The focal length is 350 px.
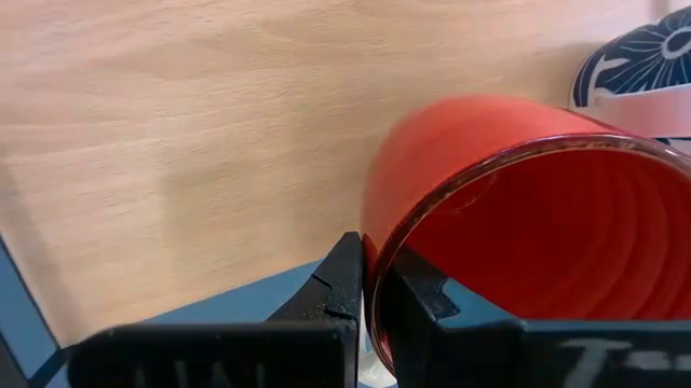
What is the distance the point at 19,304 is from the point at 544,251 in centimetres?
22.5

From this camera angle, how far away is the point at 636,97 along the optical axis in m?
0.174

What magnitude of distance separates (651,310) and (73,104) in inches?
9.00

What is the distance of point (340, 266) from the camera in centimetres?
8.1

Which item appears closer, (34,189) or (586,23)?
(34,189)

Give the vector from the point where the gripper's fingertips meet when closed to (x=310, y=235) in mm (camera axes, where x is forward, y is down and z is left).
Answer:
(76, 3, 29)

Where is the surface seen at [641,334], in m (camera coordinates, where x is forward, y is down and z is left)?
(0.035, 0.014, -0.030)

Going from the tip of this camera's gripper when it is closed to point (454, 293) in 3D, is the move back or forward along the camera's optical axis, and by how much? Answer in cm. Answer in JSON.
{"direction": "back", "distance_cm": 4.2}

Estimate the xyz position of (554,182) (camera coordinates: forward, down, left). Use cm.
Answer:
(13.3, -0.5, -8.0)

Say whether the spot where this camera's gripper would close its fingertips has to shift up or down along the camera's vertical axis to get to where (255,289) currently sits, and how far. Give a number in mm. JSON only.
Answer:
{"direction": "down", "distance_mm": 30}

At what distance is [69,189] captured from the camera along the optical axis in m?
0.155

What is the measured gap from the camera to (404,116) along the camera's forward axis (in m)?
0.187

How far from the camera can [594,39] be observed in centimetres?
20.4

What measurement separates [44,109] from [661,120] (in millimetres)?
278

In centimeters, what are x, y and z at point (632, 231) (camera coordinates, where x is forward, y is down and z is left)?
(11.2, 1.2, -9.2)

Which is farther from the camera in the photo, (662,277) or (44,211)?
(44,211)

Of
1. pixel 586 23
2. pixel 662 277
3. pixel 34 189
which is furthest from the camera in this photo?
pixel 586 23

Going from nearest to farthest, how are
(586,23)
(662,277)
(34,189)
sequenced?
(662,277), (34,189), (586,23)

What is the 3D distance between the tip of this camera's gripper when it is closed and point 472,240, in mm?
57

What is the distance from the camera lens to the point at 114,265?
16.4cm

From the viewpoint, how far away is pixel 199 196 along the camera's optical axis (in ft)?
0.555

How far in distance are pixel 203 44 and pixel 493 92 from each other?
0.154m

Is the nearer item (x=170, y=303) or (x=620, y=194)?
(x=620, y=194)

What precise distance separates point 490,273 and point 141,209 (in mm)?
156

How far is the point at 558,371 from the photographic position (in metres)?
0.036

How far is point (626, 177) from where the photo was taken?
10.8 cm

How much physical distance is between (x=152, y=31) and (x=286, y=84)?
0.062 metres
